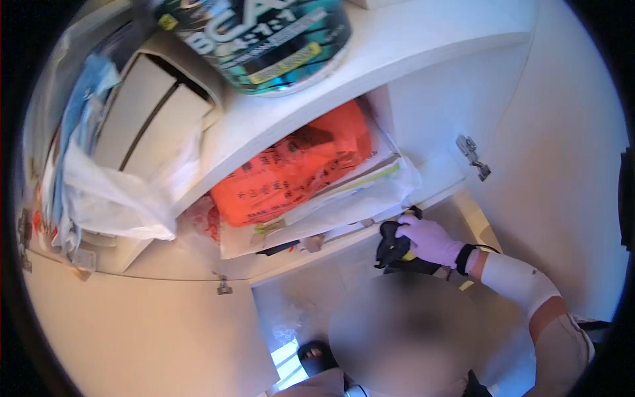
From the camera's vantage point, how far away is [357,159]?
34.8cm

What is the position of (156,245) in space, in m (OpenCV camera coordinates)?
(-0.429, 0.117, 0.374)

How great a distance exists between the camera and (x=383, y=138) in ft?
1.265

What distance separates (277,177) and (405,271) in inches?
17.78

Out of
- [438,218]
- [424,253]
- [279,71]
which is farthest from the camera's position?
[438,218]

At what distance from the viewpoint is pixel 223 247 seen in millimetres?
463

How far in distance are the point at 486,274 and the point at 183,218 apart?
2.175 ft

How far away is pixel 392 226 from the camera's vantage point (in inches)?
19.03

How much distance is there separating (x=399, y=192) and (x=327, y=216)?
0.524 ft

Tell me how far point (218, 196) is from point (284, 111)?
30.7 centimetres

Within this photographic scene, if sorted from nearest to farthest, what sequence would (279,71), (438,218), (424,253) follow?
(279,71)
(424,253)
(438,218)

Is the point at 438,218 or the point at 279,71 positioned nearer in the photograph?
the point at 279,71

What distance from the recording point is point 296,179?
0.320 m

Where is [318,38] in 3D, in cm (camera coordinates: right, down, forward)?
(-0.3, -8.5, 8.2)

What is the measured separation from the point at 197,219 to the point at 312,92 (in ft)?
1.413

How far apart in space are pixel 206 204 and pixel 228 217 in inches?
3.75

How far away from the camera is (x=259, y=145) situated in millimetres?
132

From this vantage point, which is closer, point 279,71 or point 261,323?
point 279,71

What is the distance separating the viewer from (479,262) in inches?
11.82

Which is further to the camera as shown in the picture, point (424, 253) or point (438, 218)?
point (438, 218)

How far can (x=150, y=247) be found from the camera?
14.51 inches

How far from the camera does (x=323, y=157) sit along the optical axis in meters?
0.310

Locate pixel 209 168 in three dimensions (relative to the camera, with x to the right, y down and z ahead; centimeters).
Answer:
(-8.7, -2.4, 13.4)
